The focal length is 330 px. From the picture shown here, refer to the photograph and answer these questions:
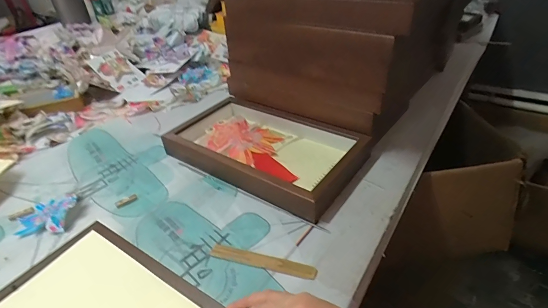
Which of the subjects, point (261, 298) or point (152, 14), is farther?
point (152, 14)

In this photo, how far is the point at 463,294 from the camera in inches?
42.75

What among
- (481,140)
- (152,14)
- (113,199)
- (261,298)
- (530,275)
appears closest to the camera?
(261,298)

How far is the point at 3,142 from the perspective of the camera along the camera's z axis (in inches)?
28.12

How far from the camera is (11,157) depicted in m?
0.693

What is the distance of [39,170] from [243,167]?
1.358ft

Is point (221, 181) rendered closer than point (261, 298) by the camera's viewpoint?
No

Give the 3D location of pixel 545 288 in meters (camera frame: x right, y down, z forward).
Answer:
(0.840, 0.416, 1.024)

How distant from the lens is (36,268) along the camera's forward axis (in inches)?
16.38

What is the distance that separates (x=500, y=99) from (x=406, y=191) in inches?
45.72

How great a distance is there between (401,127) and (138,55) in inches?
35.88

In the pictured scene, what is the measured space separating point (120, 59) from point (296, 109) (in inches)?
25.38

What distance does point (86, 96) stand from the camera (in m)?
0.975

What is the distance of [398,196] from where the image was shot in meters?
0.530

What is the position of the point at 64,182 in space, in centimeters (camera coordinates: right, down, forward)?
(-39.7, 5.4, 62.7)

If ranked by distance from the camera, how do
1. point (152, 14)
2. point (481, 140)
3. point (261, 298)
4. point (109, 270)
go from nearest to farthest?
point (261, 298) → point (109, 270) → point (481, 140) → point (152, 14)

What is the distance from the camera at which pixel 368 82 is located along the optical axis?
1.736ft

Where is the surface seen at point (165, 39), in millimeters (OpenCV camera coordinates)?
(-383, -408, 1175)

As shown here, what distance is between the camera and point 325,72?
0.573 metres

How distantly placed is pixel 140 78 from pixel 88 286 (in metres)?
0.765

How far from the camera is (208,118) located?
0.717 m

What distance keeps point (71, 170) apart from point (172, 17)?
2.669 ft

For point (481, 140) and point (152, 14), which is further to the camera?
point (152, 14)
